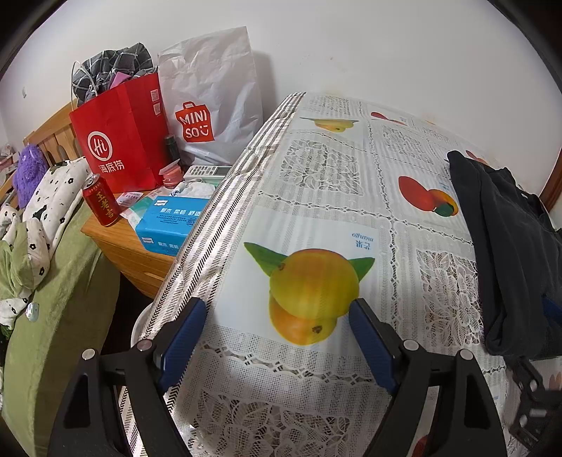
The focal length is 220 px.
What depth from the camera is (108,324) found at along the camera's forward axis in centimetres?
51.5

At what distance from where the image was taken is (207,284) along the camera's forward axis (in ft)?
0.435

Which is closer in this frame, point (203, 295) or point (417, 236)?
point (203, 295)

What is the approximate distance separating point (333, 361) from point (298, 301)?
4.2cm

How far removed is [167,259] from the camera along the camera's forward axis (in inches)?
13.25

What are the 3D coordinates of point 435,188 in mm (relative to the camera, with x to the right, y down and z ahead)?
(190, -65, 202)

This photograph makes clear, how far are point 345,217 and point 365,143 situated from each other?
0.154 meters

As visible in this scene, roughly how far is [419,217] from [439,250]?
37mm

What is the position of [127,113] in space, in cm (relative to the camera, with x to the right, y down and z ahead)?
(-30.0, -26.0, 29.3)

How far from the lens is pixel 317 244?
150 mm

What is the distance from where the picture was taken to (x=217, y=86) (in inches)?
12.99

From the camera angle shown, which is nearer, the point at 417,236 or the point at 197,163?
the point at 417,236

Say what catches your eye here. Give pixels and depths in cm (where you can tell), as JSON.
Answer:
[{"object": "blue tissue box", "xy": [169, 221], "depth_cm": 30.8}, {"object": "white bag", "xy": [211, 109], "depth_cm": 36.4}, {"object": "red can", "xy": [102, 206], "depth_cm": 34.3}, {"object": "shirt", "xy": [509, 246]}, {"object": "green-covered bed", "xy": [53, 299]}, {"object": "red bag", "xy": [119, 137], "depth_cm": 32.5}]

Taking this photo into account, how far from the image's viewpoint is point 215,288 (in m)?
0.130

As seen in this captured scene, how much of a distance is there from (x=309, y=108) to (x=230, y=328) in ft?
1.187

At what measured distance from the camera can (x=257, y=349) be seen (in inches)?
4.23

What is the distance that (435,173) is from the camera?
0.224m
